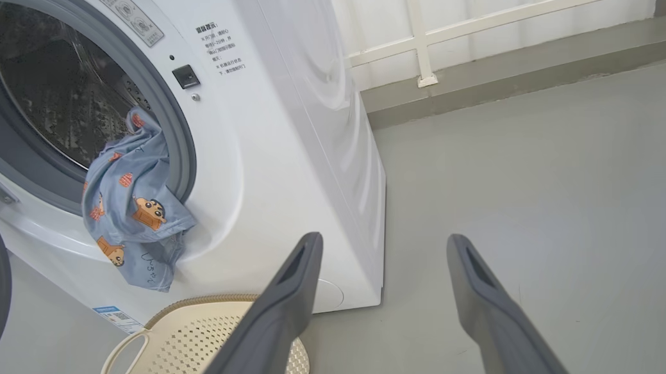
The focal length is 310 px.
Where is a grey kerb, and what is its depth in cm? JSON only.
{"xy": [541, 70], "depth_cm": 87.6}
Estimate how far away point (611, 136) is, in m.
0.67
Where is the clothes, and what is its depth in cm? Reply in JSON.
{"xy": [131, 211], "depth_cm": 40.4}
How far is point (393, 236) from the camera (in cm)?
64.8
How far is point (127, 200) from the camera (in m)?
0.39
